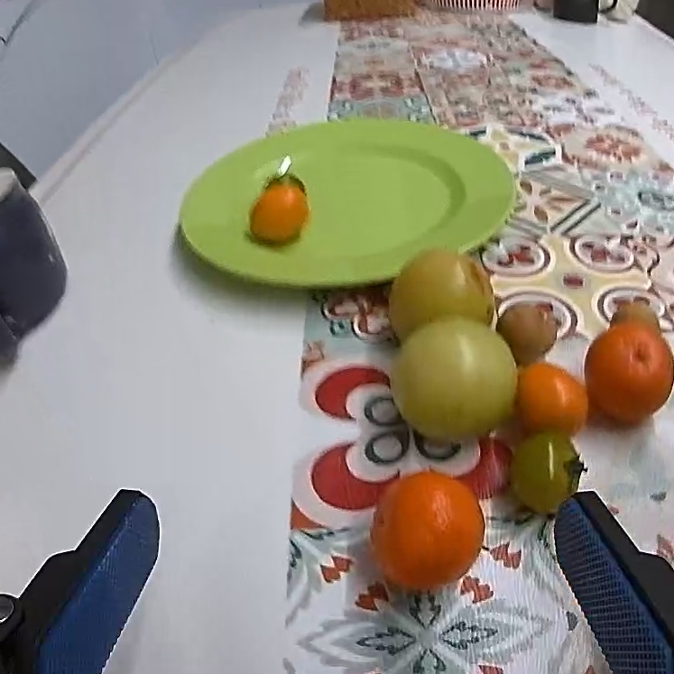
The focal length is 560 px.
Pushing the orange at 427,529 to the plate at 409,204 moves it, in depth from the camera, farther
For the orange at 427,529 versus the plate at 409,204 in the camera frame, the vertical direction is down.
